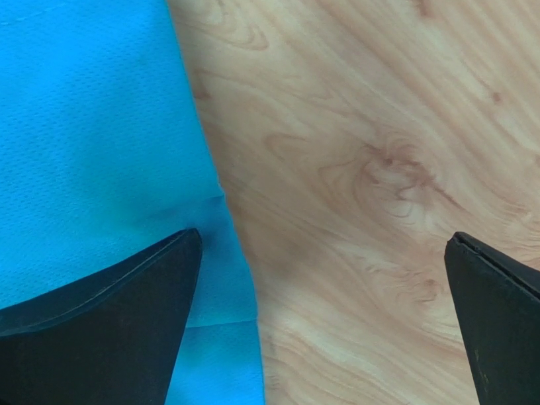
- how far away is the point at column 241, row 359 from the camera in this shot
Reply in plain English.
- Close to 17.4 centimeters.
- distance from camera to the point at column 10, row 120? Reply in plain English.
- About 13.5 centimeters from the camera.
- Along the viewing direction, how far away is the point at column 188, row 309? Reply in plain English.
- Looks like 14.5 centimeters.
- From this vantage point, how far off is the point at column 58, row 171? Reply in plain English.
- Somewhere near 13.9 centimeters.
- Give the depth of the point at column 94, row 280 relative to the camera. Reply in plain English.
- Maybe 10.5 centimeters.
